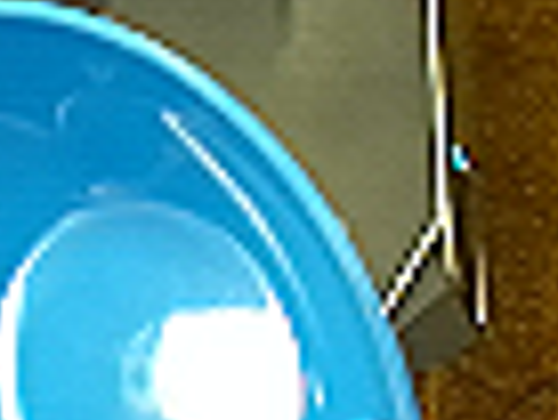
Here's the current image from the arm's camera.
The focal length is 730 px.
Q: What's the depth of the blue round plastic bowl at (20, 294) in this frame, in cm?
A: 20.8cm.
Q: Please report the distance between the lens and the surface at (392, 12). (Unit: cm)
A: 43.3cm.
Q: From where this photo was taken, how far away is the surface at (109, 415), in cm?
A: 19.4cm.
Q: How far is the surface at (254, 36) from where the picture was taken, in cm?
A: 45.8cm.
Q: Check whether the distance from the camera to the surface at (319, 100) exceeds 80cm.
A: Nope.
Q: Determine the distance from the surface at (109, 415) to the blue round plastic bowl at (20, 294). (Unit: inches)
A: 1.7in.
